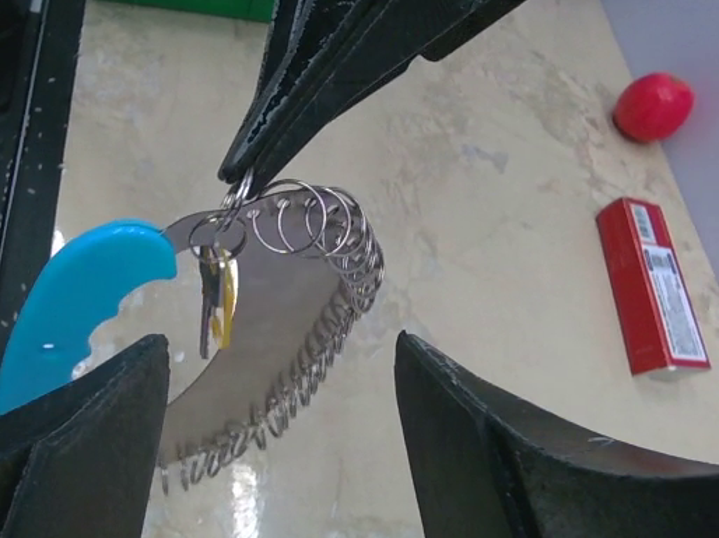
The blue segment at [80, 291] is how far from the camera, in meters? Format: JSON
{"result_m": 0.163}
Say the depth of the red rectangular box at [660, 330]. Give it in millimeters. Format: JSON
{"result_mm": 512}
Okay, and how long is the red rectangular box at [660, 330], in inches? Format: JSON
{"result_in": 7.5}
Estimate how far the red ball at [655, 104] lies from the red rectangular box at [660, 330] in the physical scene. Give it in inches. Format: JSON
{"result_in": 11.5}
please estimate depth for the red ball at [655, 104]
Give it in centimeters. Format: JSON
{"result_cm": 63.5}
